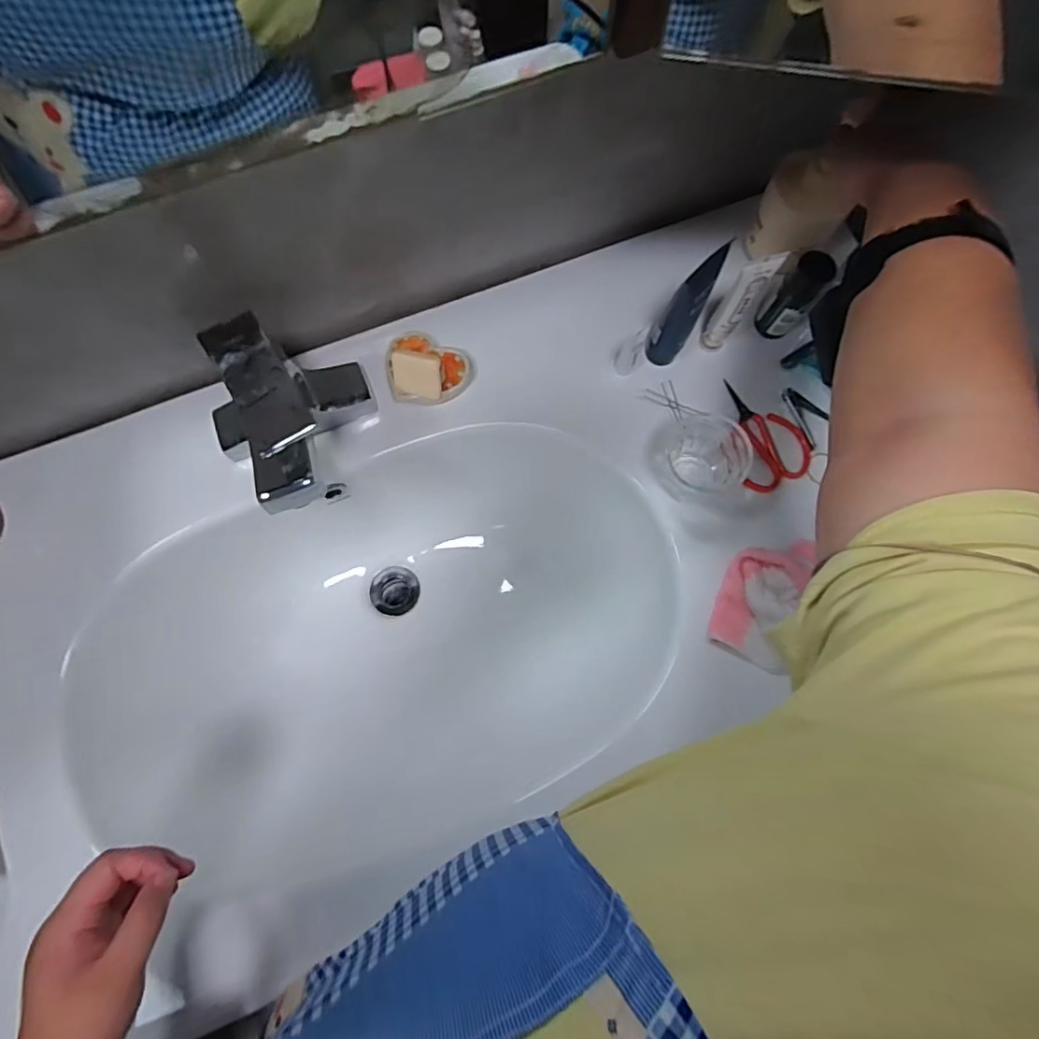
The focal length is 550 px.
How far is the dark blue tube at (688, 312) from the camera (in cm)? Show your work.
Edges: (728, 241), (654, 365)
Real size ≈ 12.9 cm
Apparent size = √((728 - 654)² + (365 - 241)²) = 144 px
Depth = focal length · real size / apparent size = 550 · 12.9 / 144 = 49.3 cm
